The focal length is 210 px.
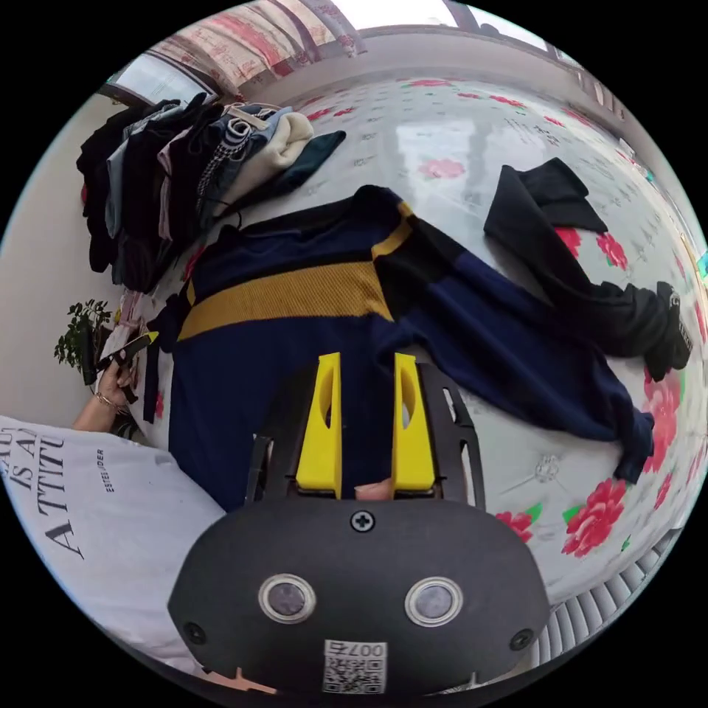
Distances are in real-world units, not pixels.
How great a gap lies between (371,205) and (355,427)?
0.349 meters

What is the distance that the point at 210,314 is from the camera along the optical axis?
1.362 feet

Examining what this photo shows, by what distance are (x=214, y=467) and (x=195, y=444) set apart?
8.5cm

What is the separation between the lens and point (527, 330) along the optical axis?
8.09 inches

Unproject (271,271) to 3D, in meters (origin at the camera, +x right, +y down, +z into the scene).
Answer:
(-0.158, -0.173, 0.368)

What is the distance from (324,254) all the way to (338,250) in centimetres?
2.5

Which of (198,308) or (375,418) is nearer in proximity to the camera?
(375,418)

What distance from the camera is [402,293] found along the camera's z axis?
264 mm

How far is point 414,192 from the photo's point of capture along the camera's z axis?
293 mm

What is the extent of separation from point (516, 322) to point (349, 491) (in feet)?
1.000

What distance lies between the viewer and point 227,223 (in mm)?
503

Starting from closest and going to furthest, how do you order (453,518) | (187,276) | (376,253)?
(453,518), (376,253), (187,276)

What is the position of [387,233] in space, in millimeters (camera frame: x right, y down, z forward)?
(56, -195, 284)

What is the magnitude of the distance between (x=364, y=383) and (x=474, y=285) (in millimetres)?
193

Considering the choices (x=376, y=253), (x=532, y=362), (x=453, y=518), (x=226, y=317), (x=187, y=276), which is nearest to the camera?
(x=453, y=518)

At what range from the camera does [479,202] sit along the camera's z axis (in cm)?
25.0

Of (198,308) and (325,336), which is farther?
(198,308)

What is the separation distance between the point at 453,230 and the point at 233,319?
432 millimetres

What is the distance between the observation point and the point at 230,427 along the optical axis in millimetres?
330

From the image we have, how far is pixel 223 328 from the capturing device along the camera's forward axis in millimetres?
385

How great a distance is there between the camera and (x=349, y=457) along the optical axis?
25.3cm

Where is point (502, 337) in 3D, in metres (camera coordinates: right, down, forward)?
(0.186, -0.027, 0.215)

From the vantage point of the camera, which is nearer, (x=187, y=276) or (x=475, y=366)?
(x=475, y=366)
